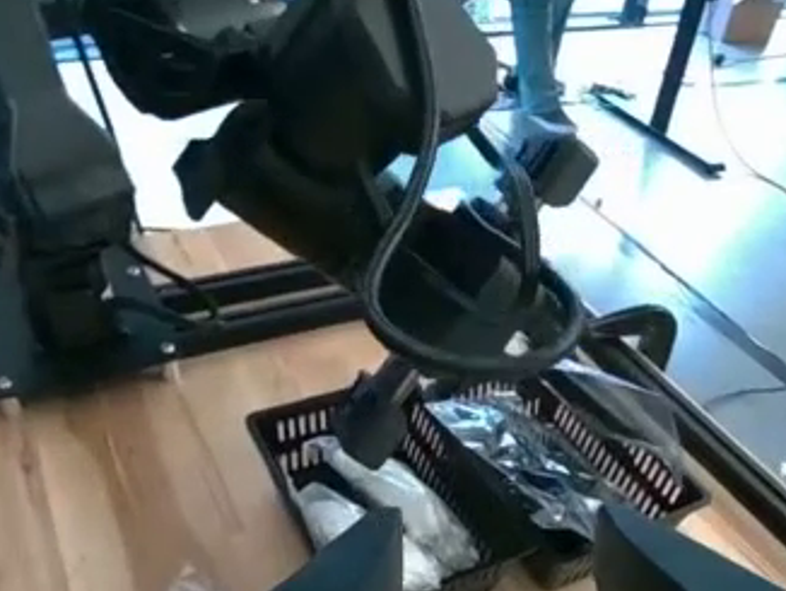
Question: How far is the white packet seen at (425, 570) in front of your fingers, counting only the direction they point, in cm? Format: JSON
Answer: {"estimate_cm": 24.4}

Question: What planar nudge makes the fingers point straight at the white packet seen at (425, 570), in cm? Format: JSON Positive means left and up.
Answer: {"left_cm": 1.8, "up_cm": -16.5}

